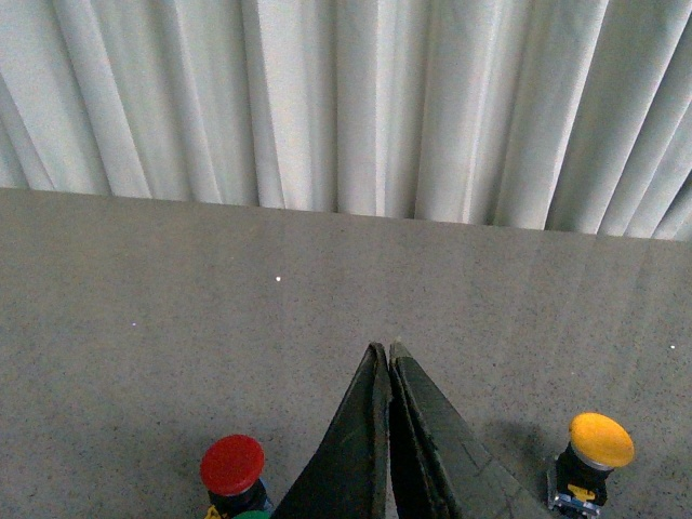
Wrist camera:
How far away from the viewer does pixel (x=121, y=364) sit in centimetres? Just the number.

42.2

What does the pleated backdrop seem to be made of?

fabric

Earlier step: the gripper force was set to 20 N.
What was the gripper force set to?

20 N

What's the distance from my viewpoint to the white curtain at (x=347, y=97) in centimetres? Just the number.

61.5

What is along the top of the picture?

a pale curtain

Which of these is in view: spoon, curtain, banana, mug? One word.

curtain

Estimate the distance from the camera to pixel (x=500, y=470). I need it in centimetres. Just the number.

6.3

Can you tell me which is farther away, the red button at (x=233, y=468) or pixel (x=140, y=23)?

pixel (x=140, y=23)

